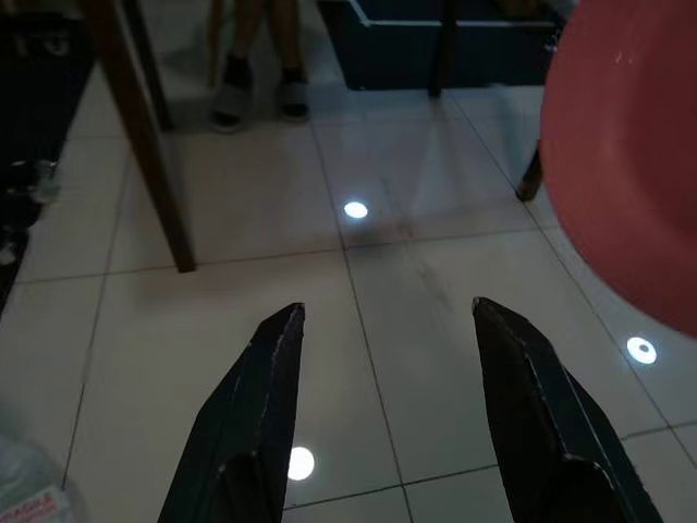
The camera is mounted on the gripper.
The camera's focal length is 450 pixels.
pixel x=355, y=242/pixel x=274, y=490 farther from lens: pixel x=355, y=242
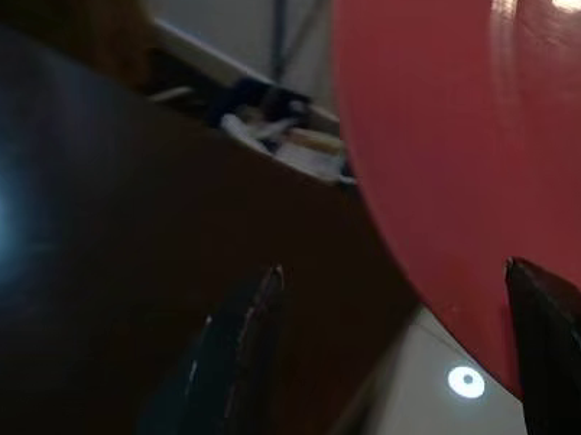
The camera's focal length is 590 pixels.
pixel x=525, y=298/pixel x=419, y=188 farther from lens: pixel x=419, y=188
